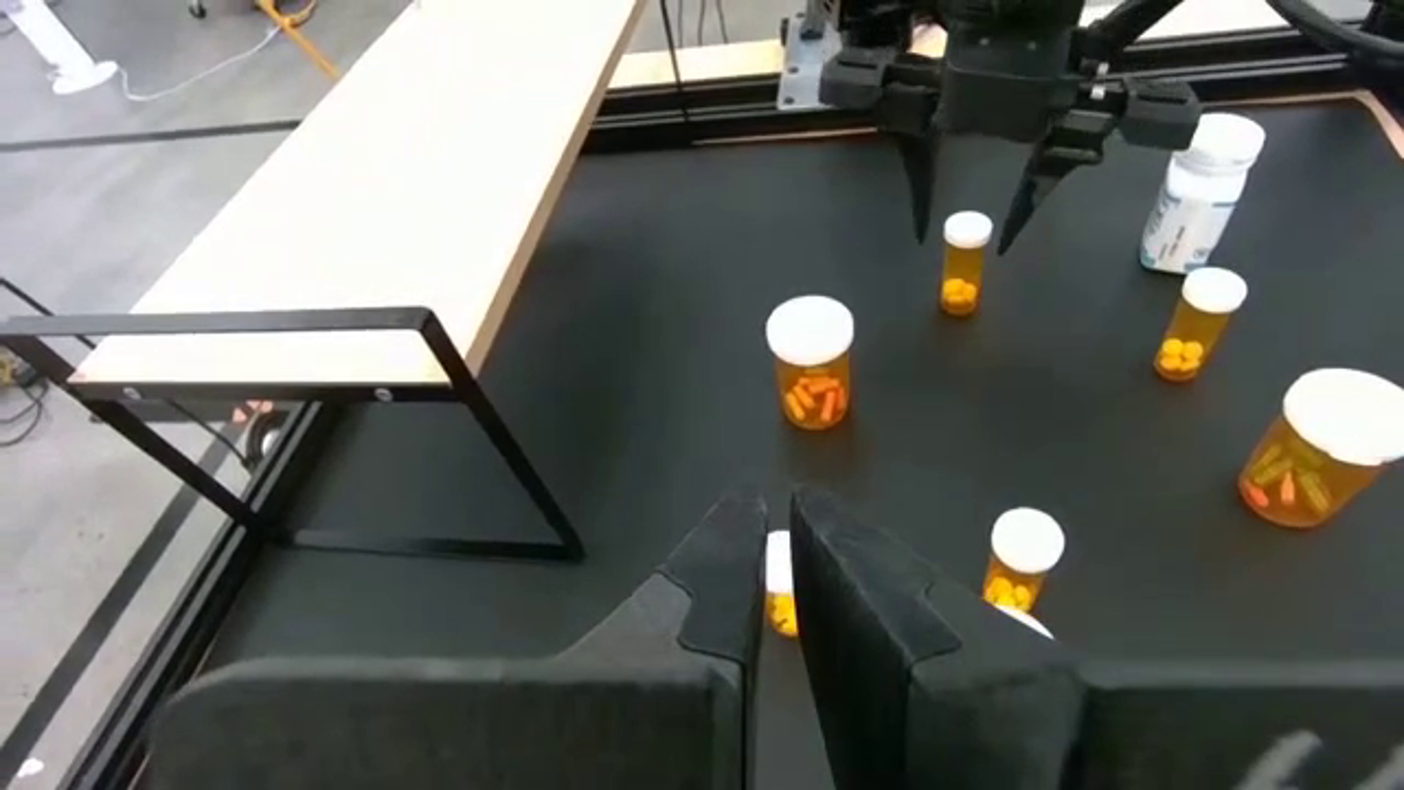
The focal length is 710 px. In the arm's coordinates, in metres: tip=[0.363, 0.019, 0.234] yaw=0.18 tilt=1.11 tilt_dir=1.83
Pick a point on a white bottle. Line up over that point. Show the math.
White bottle: at (1205, 187)
Going straight down, the gripper lands: below the image
Gap right in the image ~ 0.249 m
Gap up in the image ~ 0.299 m
Image right, in the arm's axes = (cos(yaw), sin(yaw)) = (cos(0.18), sin(0.18)) = (0.984, 0.179)
Image up, in the arm's axes = (-sin(yaw), cos(yaw)) = (-0.179, 0.984)
Move = gap right * image right + gap up * image up = 0.249 * (0.984, 0.179) + 0.299 * (-0.179, 0.984) = (0.191, 0.339) m
New position = tip + move = (0.363, 0.019) + (0.191, 0.339) = (0.554, 0.358) m
Length of the move = sqrt(0.191**2 + 0.339**2) = 0.389 m
Lined up already (within 0.02 m)? 0.389 >= 0.02, so no
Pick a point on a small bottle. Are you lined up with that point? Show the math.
Small bottle: at (964, 260)
Going straight down, the gripper lands: below the image
Gap right in the image ~ 0.115 m
Gap up in the image ~ 0.287 m
Image right, in the arm's axes = (cos(yaw), sin(yaw)) = (cos(0.18), sin(0.18)) = (0.984, 0.179)
Image up, in the arm's axes = (-sin(yaw), cos(yaw)) = (-0.179, 0.984)
Move = gap right * image right + gap up * image up = 0.115 * (0.984, 0.179) + 0.287 * (-0.179, 0.984) = (0.062, 0.303) m
New position = tip + move = (0.363, 0.019) + (0.062, 0.303) = (0.425, 0.322) m
Length of the move = sqrt(0.062**2 + 0.303**2) = 0.309 m
Lined up (within 0.02 m)? 0.309 >= 0.02, so no
